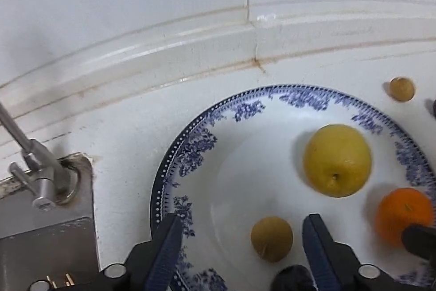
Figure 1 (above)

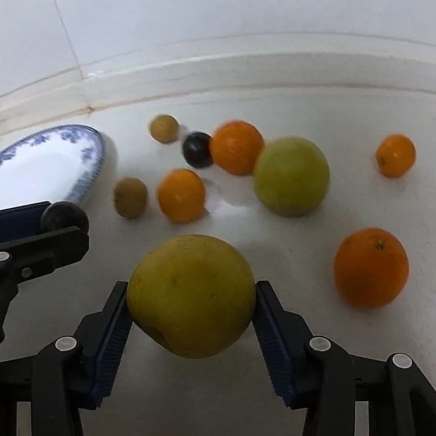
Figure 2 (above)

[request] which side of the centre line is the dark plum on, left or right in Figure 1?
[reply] Right
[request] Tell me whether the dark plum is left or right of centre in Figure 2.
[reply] Left
